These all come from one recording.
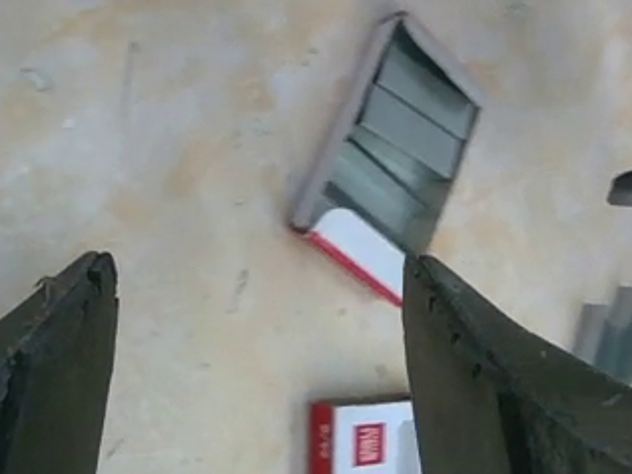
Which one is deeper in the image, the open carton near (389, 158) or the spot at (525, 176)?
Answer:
The spot at (525, 176).
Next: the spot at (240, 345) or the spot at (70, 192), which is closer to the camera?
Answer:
The spot at (70, 192).
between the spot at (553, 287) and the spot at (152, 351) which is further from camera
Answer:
The spot at (553, 287).
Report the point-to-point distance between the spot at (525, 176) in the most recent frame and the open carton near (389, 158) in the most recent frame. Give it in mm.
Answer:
Around 71 millimetres.
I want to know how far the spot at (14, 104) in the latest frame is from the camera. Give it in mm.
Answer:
Around 172 millimetres.
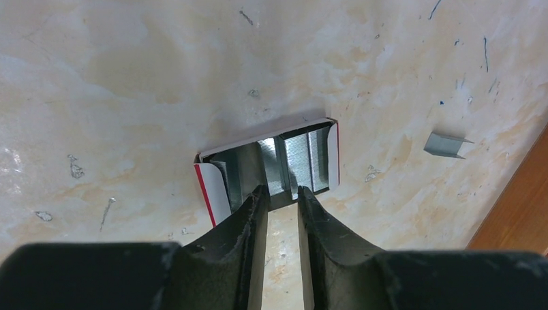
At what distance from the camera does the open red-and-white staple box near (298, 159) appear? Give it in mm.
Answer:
Around 150 millimetres.
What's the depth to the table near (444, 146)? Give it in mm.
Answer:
Around 197 millimetres.
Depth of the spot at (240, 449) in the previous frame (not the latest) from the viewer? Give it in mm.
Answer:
Around 208 millimetres.
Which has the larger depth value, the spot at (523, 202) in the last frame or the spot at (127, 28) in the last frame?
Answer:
The spot at (523, 202) in the last frame.
